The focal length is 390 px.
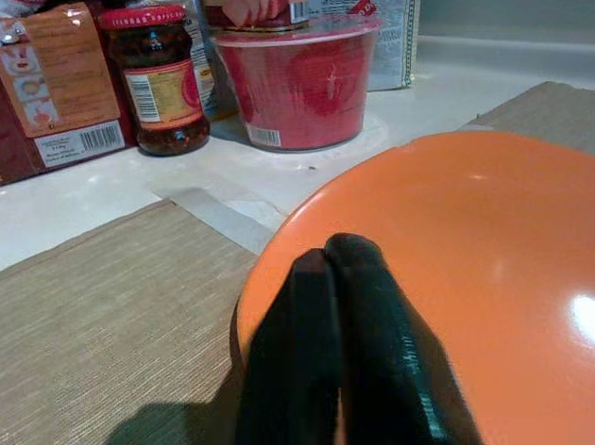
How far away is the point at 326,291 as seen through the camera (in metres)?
0.075

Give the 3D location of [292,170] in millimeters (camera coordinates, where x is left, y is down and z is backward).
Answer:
(4, -38, -279)

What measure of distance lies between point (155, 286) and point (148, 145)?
17.1 centimetres

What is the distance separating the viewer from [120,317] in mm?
165

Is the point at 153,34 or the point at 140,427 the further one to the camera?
the point at 153,34

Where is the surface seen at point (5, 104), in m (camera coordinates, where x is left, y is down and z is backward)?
(0.206, -0.084, -0.268)

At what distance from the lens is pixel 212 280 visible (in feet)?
0.590

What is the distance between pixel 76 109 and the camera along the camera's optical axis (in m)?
0.296

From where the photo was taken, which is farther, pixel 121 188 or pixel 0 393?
pixel 121 188

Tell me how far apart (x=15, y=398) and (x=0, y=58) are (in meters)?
0.233

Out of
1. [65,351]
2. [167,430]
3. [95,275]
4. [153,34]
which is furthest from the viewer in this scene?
[153,34]

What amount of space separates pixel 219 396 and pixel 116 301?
73mm

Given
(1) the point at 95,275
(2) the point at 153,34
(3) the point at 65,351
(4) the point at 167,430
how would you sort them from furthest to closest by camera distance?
(2) the point at 153,34, (1) the point at 95,275, (3) the point at 65,351, (4) the point at 167,430

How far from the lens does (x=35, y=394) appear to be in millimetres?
137

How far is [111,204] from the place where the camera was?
25.6 centimetres

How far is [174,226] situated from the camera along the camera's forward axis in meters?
0.223

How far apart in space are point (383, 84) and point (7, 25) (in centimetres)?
33.0

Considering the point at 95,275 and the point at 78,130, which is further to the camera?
the point at 78,130

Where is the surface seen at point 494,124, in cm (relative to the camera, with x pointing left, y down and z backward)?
(-15.9, -7.9, -30.7)

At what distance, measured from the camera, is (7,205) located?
26.6 centimetres

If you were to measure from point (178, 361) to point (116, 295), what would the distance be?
2.14 inches

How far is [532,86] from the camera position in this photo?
0.381 meters

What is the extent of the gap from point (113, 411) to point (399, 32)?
1.289 ft
